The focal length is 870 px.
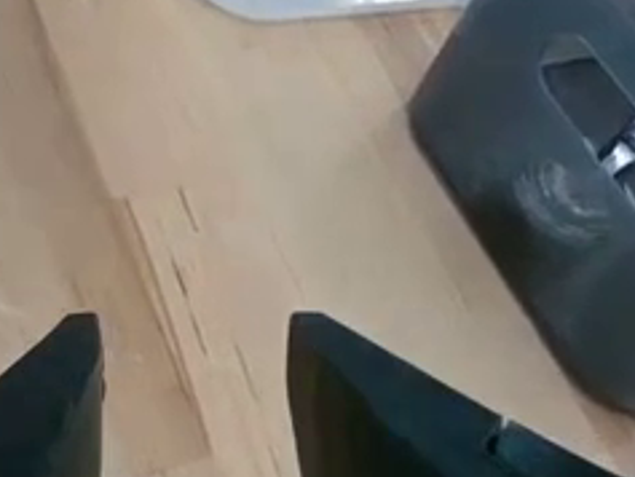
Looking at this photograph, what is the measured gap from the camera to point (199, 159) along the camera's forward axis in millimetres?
250

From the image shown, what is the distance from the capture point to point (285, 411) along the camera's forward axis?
0.222m

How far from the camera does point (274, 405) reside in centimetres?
22.1

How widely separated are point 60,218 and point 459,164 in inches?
4.97

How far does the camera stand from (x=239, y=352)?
22.4cm

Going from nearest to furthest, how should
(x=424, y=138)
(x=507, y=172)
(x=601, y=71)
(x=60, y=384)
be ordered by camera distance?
1. (x=60, y=384)
2. (x=601, y=71)
3. (x=507, y=172)
4. (x=424, y=138)

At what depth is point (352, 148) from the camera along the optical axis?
28.0cm

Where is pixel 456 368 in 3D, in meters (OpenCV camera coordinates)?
(0.036, 0.035, 0.253)

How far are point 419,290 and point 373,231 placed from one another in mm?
21

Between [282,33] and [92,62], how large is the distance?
71 mm

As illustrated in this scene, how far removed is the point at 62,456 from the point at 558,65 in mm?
206

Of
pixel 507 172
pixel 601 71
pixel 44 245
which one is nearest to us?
pixel 44 245

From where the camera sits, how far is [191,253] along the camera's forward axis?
0.233 metres

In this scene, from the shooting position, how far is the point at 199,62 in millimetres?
271

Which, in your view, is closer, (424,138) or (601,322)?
(601,322)

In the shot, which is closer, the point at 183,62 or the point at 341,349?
the point at 341,349

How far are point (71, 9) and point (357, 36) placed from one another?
10.3cm

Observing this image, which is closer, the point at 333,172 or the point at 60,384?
the point at 60,384

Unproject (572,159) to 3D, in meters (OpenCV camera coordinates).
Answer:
(0.064, -0.021, 0.245)

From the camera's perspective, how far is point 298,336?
0.105m

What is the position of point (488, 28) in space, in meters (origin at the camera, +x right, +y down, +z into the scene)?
(0.047, -0.060, 0.260)

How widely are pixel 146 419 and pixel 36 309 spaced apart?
0.037 metres

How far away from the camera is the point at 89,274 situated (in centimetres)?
21.5
